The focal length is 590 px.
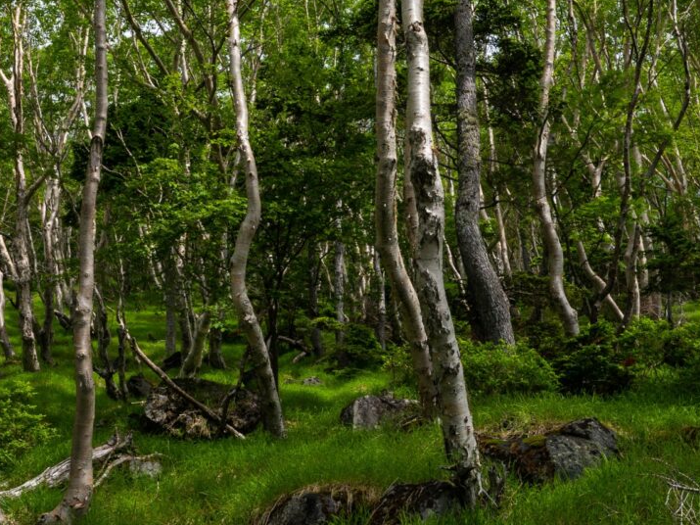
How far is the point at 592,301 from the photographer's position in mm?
12106

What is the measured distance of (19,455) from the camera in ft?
29.1

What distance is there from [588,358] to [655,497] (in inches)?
157

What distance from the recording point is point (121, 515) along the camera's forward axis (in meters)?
5.61

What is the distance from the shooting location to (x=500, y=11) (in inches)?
455

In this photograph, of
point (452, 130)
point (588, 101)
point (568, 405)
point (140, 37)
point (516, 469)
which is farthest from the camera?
point (452, 130)

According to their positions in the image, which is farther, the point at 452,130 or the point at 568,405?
the point at 452,130

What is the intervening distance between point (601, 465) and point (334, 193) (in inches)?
236

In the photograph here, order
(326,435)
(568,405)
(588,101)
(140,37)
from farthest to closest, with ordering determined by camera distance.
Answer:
(588,101) → (140,37) → (326,435) → (568,405)

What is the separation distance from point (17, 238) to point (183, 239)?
7.40 m

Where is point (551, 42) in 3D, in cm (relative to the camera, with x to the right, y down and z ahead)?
(341, -374, 1012)

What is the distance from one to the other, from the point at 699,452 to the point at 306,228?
236 inches

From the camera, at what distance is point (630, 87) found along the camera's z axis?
1458 cm

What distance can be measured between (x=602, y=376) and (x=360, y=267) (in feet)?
43.1

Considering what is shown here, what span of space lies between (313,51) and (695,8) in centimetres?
997

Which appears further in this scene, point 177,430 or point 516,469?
point 177,430

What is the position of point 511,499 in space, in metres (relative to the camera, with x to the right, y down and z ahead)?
(1.18, 1.74, 4.48)

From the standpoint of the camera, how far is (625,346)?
8.08m

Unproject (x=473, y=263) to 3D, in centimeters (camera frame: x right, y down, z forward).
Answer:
(197, 2, 964)

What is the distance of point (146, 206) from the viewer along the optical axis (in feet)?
35.2

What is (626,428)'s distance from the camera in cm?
596

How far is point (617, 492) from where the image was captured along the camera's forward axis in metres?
4.28

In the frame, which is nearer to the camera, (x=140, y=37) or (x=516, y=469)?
(x=516, y=469)
